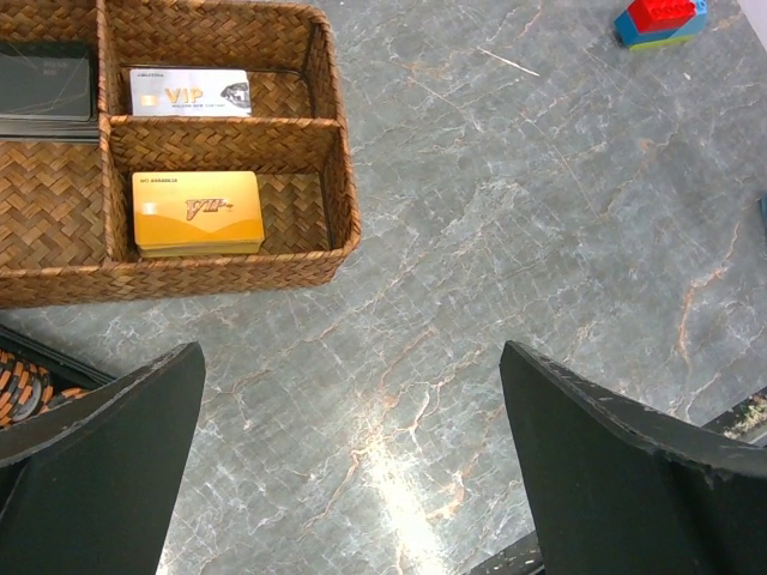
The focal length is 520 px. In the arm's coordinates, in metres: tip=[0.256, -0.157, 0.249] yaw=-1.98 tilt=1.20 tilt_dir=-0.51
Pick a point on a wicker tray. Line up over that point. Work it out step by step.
Wicker tray: at (5, 212)
Going straight down, the gripper lands at: (273, 412)
Error right in the image ≈ -0.188 m
Error up in the image ≈ 0.129 m
Image right, in the arm's axes = (cos(yaw), sin(yaw)) = (cos(-1.98), sin(-1.98)) = (-0.398, -0.917)
Image up, in the arm's axes = (-sin(yaw), cos(yaw)) = (0.917, -0.398)
Move = error right × image right + error up × image up = -0.188 × (-0.398, -0.917) + 0.129 × (0.917, -0.398) = (0.193, 0.121) m
New position = tip + move = (0.256, -0.157) + (0.193, 0.121) = (0.449, -0.036) m
Distance to move = √(0.193² + 0.121²) = 0.228 m
Lined up already (within 0.02 m)? 0.228 ≥ 0.02, so no
